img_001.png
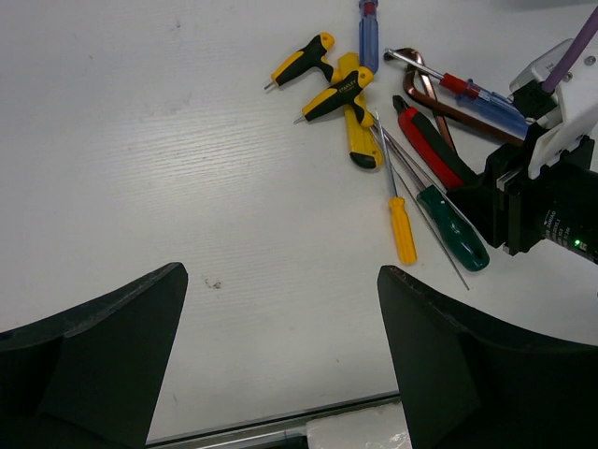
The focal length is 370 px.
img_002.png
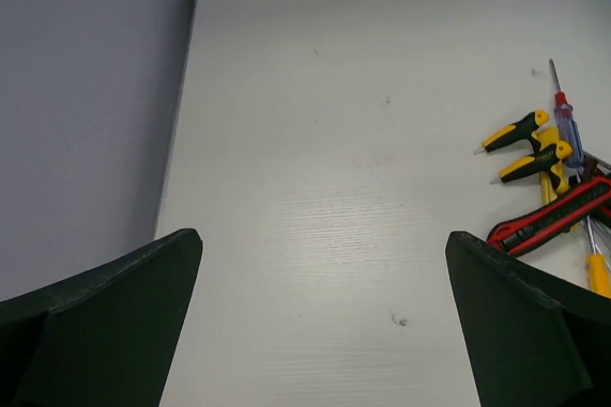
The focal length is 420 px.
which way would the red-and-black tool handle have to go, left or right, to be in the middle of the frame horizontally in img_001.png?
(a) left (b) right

(a) left

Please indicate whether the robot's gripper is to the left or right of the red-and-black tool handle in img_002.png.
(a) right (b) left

(b) left

